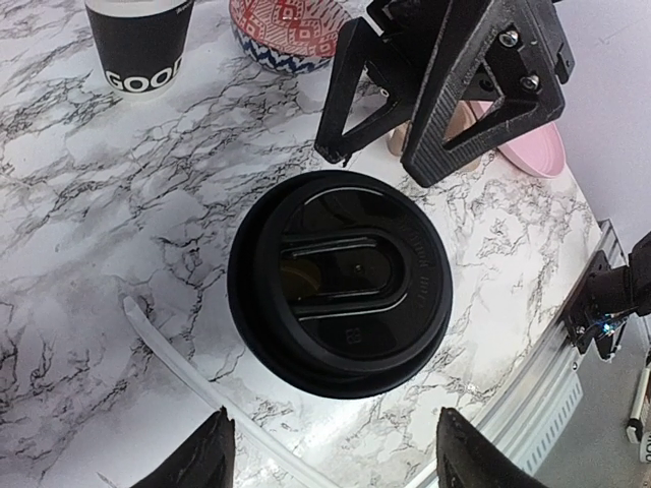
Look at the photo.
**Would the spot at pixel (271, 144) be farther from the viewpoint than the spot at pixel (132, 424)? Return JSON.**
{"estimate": true}

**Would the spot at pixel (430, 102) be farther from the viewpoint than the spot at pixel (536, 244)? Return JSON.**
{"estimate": false}

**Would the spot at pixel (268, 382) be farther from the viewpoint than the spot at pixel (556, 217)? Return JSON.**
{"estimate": false}

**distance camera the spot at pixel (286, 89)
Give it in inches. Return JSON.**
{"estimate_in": 11.3}

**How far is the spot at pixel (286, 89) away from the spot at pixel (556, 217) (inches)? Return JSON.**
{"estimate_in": 15.2}

